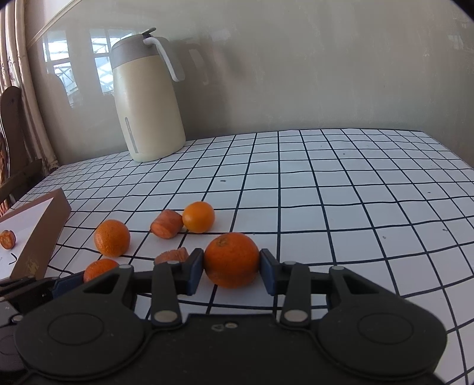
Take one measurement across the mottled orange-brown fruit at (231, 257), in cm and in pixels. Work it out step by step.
True size ≈ 3.5 cm
Edge pixels: (231, 232), (231, 288)
Size in the image = 288 − 232 = 56 px
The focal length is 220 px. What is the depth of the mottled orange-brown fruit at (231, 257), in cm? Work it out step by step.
Distance from the camera = focal length × true size ÷ size in the image = 220 × 3.5 ÷ 56 = 13.8 cm
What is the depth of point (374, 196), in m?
0.22
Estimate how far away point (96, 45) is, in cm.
42.4
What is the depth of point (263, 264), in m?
0.12
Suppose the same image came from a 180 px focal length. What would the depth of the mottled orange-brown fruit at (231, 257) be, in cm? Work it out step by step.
Distance from the camera = focal length × true size ÷ size in the image = 180 × 3.5 ÷ 56 = 11.2 cm
